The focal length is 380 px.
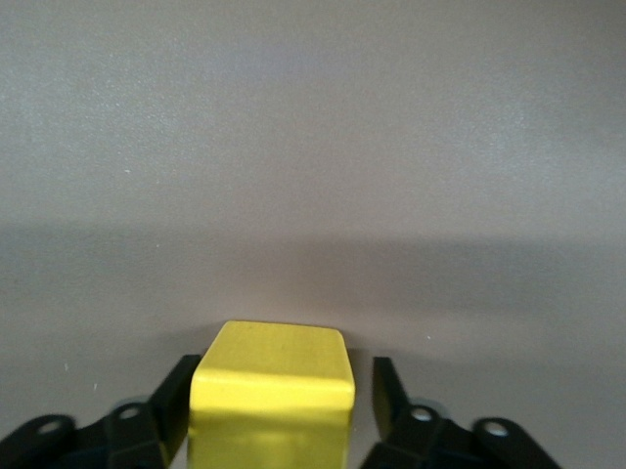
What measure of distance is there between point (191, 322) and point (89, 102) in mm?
95

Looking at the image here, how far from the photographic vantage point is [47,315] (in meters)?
0.155

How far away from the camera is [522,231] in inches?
6.10

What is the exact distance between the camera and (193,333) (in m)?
0.158

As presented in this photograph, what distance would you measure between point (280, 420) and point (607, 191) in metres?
0.155

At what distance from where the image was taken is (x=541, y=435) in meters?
0.168

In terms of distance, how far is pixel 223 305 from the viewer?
0.156 meters

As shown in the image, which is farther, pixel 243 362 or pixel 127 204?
pixel 127 204

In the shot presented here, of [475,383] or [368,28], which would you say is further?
[475,383]

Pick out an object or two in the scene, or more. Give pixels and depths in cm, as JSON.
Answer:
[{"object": "yellow block", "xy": [272, 390], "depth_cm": 11.5}]

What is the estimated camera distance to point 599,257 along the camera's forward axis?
15.7cm

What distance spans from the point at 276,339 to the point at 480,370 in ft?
0.297

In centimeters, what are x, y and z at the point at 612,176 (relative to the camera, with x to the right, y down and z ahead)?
(12.1, -2.4, 15.3)

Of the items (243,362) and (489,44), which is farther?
(489,44)

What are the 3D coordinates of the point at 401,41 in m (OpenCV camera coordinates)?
(0.033, -0.075, 0.144)

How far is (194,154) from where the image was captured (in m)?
0.148

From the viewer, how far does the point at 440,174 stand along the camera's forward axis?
0.496ft

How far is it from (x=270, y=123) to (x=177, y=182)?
0.043 meters
